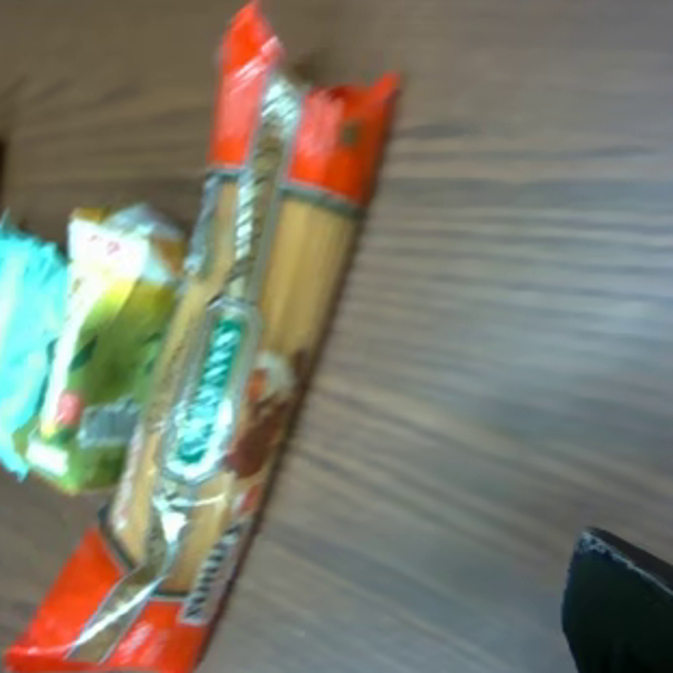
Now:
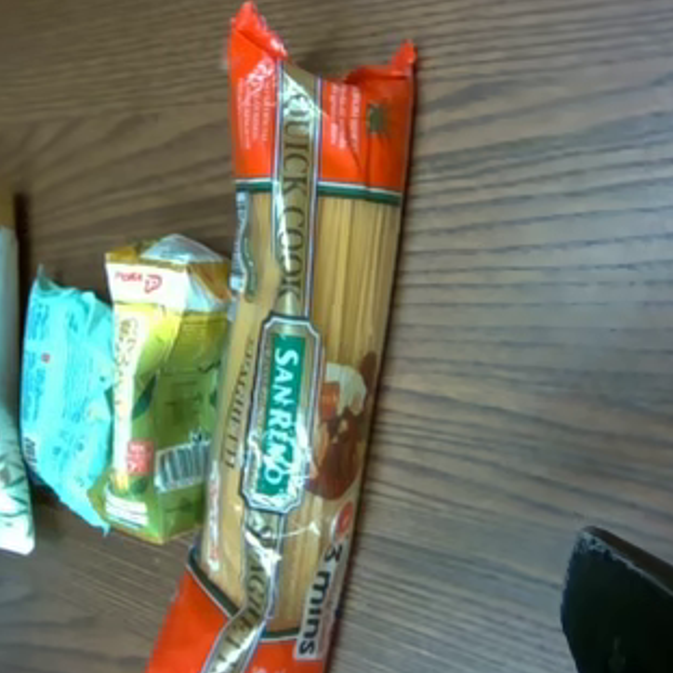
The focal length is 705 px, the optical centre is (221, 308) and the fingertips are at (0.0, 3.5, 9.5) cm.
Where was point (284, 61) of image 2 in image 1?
[274, 65]
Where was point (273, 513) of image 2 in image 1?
[184, 482]
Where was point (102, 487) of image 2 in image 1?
[27, 434]
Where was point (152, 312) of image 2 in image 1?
[106, 275]
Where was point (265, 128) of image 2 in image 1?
[243, 124]
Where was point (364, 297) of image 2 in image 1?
[307, 297]
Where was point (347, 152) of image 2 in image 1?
[317, 160]
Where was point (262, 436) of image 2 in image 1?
[187, 408]
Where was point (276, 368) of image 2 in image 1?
[211, 348]
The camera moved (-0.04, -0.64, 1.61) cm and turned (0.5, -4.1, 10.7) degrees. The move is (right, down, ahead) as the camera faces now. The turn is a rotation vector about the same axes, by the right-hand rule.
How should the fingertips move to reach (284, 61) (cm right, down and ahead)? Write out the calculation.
In image 1: (274, 65)
Lens distortion: small
Without the rotation = (274, 65) rotated by (-0.5, 4.1, -10.7) degrees = (279, 60)
Disparity in x = 279 - 284 = -5 px, too small to triangulate
Depth ≈ 26.7 cm
Right of the camera = (x - centre x) * depth / focal length = (284 - 221) * 26.7 / 705 = 2.4 cm
Down from the camera = (y - centre y) * depth / focal length = (61 - 308) * 26.7 / 705 = -9.4 cm
Offset = (right, down, depth) - fingertips = (2.4, -9.4, 26.7) - (0.0, 3.5, 9.5) = (2.4, -12.9, 17.2) cm
Between the fingers? no
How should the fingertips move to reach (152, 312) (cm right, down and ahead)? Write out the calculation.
In image 1: (106, 275)
Lens distortion: small
Without the rotation = (106, 275) rotated by (-0.5, 4.1, -10.7) degrees = (154, 298)
Disparity in y = 298 - 312 = -14 px
Pixels from centre = 298 - 308 = -10 px
Depth = (focal length * move down - pixels from centre * move ahead) / disparity = (705 * (-0.64) - (-10) * 1.61) / (-14) = (-451.2 - (-16.1)) / (-14) = -435.1 / (-14) = 31.1 cm
Right of the camera = (x - centre x) * depth / focal length = (152 - 221) * 31.1 / 705 = -3.0 cm
Down from the camera = (y - centre y) * depth / focal length = (312 - 308) * 31.1 / 705 = 0.2 cm
Offset = (right, down, depth) - fingertips = (-3.0, 0.2, 31.1) - (0.0, 3.5, 9.5) = (-3.0, -3.3, 21.6) cm
Between the fingers? no
